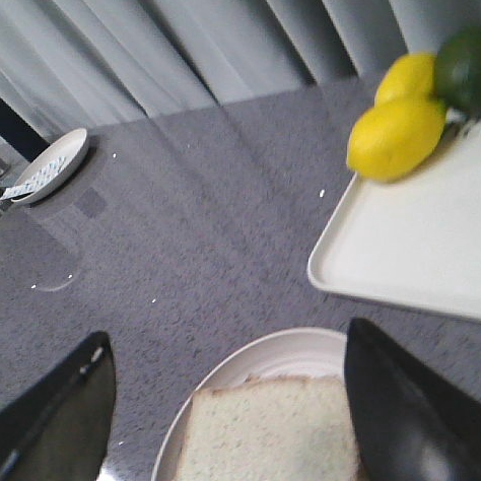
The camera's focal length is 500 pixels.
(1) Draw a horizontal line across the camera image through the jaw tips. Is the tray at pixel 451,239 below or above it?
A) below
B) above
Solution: B) above
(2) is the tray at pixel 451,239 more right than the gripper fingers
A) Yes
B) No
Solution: A) Yes
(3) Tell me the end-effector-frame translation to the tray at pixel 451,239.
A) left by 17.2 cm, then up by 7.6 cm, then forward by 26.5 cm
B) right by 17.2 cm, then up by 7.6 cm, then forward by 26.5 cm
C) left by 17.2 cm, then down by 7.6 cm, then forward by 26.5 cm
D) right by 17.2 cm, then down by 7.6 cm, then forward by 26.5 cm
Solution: D) right by 17.2 cm, then down by 7.6 cm, then forward by 26.5 cm
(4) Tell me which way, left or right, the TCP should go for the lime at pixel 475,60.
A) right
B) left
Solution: A) right
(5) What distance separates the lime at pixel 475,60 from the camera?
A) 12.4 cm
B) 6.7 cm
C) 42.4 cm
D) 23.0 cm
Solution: C) 42.4 cm
